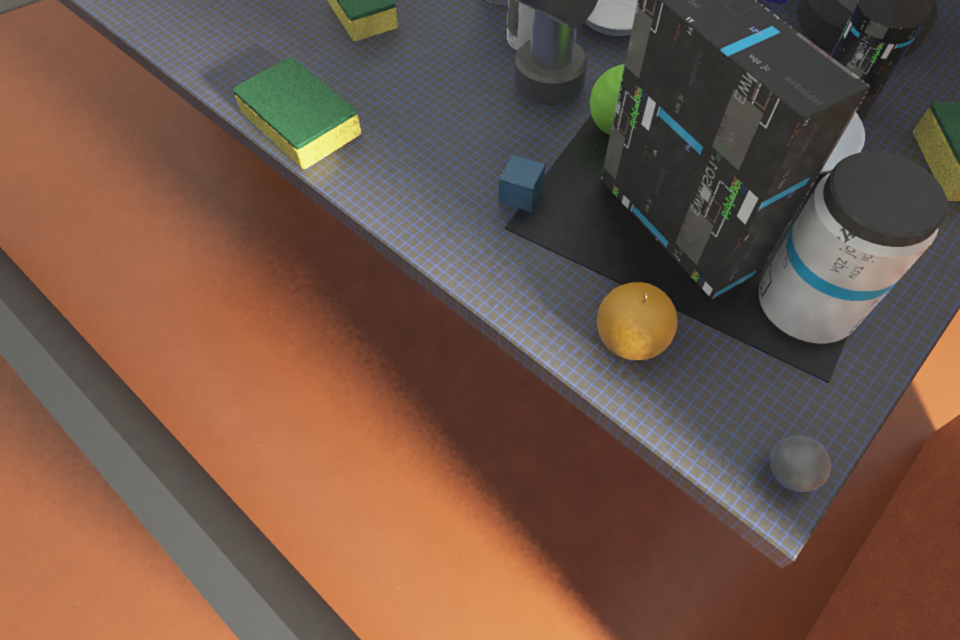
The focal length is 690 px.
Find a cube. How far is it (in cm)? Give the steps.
Location: (521, 183)
Edge pixels: (513, 206), (528, 159)
Size in the image = sqrt((528 - 513)**2 + (206 - 159)**2) = 49 px
Real size ~ 4.6 cm
Distance from the camera = focal length * real size / size in the image = 690 * 4.6 / 49 = 64.8 cm
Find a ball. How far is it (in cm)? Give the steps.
Location: (800, 463)
Edge pixels: (781, 483), (820, 444)
Size in the image = sqrt((820 - 781)**2 + (483 - 444)**2) = 55 px
Real size ~ 3.9 cm
Distance from the camera = focal length * real size / size in the image = 690 * 3.9 / 55 = 48.9 cm
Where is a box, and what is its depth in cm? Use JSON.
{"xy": [723, 131], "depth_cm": 49.9}
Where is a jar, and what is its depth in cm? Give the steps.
Location: (851, 245)
Edge pixels: (775, 324), (918, 164)
Size in the image = sqrt((918 - 775)**2 + (324 - 164)**2) = 215 px
Real size ~ 15.8 cm
Distance from the camera = focal length * real size / size in the image = 690 * 15.8 / 215 = 50.7 cm
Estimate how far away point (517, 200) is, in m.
0.65
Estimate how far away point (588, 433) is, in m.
1.34
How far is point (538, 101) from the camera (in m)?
0.73
